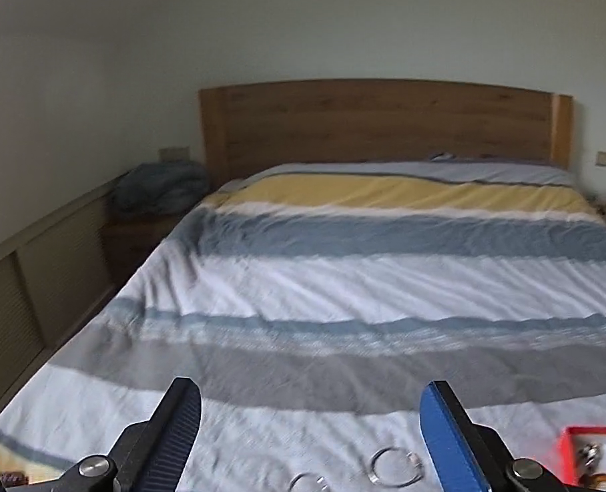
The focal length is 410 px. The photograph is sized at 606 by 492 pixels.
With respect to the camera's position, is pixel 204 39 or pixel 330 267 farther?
pixel 204 39

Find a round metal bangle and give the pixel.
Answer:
(393, 466)

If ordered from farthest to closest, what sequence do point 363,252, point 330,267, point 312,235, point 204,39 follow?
point 204,39, point 312,235, point 363,252, point 330,267

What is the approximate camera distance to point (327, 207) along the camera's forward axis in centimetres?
149.2

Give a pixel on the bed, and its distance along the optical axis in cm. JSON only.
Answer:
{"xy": [402, 292], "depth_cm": 91.4}

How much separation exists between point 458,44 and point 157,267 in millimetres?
1658

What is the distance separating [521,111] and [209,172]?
5.157 feet

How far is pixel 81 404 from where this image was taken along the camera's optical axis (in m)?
0.564

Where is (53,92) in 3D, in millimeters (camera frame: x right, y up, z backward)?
(-1003, 639, -1358)

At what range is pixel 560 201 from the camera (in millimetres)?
1438

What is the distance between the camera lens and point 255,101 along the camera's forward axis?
186.1 centimetres

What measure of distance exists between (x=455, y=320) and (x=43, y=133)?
5.093 feet

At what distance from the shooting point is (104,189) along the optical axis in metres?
1.801

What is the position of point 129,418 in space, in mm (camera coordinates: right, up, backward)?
(-268, -259, -548)

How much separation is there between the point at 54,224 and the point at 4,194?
0.308m

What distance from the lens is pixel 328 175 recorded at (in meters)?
1.615

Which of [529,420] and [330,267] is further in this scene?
[330,267]

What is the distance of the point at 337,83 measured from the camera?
179.6 centimetres

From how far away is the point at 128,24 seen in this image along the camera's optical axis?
178.2 cm
